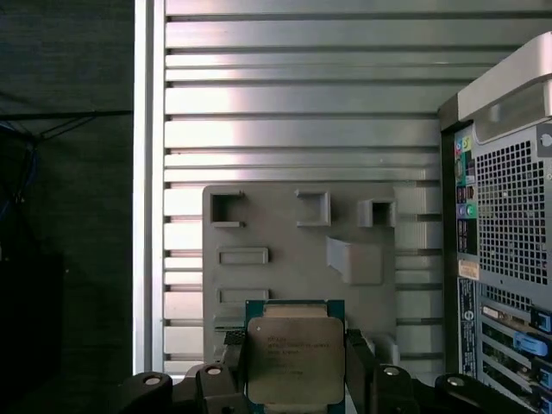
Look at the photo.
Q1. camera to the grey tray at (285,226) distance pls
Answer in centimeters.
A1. 38.9 centimeters.

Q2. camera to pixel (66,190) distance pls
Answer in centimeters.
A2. 124.8 centimeters.

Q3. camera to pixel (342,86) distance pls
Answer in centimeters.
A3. 39.9 centimeters.

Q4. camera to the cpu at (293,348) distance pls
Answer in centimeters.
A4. 15.0 centimeters.

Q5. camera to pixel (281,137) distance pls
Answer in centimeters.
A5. 39.9 centimeters.

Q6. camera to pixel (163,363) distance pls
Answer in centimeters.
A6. 39.3 centimeters.

